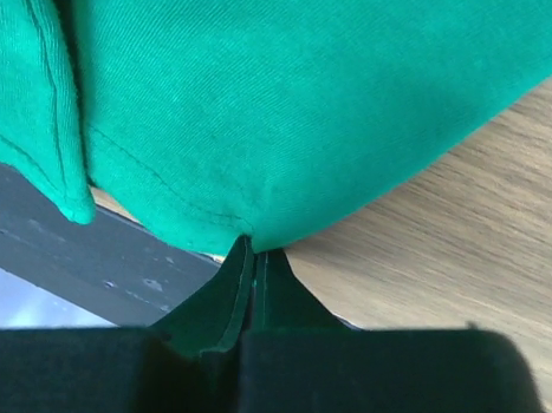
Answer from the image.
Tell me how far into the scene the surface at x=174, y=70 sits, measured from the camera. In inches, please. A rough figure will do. 4 inches
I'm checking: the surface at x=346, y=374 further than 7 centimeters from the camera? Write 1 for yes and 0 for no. 0
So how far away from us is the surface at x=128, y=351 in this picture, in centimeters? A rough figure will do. 3 centimeters
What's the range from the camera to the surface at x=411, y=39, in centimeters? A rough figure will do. 8 centimeters
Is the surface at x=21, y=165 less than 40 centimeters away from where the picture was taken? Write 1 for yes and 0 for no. 1
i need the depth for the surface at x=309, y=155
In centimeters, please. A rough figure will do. 11 centimeters
